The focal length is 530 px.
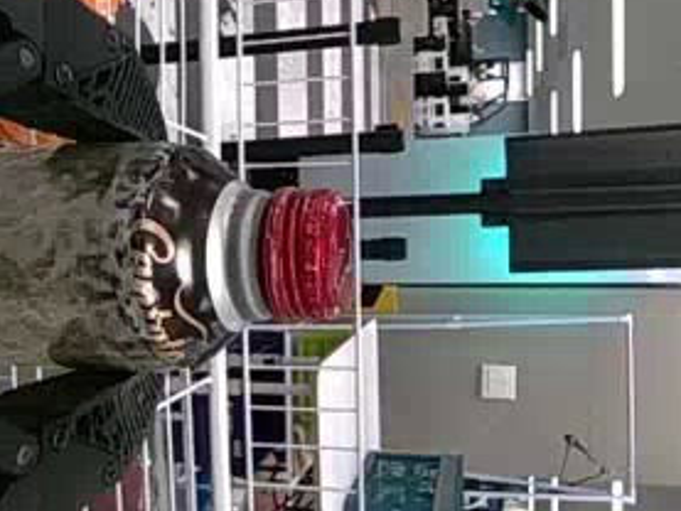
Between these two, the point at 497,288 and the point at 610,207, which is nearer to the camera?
the point at 610,207

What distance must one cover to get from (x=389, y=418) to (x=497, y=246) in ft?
2.545

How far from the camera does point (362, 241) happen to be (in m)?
1.549

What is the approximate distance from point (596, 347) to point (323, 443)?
1249 millimetres

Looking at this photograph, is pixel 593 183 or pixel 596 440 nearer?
pixel 593 183

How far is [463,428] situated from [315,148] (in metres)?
1.167

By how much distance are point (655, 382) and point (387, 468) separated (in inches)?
43.09

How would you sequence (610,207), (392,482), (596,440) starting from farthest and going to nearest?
(596,440)
(392,482)
(610,207)

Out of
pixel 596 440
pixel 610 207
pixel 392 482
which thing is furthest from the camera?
pixel 596 440

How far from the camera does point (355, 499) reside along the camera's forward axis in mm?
1216

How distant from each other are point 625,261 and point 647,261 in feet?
0.159

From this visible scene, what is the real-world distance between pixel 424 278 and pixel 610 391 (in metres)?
0.769

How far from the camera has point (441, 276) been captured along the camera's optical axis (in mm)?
2009

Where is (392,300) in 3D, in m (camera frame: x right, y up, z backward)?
(0.198, -0.173, -2.023)

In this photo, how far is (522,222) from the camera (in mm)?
1213

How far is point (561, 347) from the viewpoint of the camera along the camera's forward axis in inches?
73.48

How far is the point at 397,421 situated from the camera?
6.679 ft

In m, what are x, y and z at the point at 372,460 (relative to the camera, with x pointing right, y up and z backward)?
(0.085, -0.541, -1.397)

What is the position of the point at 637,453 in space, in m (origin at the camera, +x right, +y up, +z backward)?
(1.053, -0.701, -1.828)

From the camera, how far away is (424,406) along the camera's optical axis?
2005 millimetres

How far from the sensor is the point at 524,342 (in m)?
1.899

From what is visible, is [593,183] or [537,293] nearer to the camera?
[593,183]

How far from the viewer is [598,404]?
6.025 ft
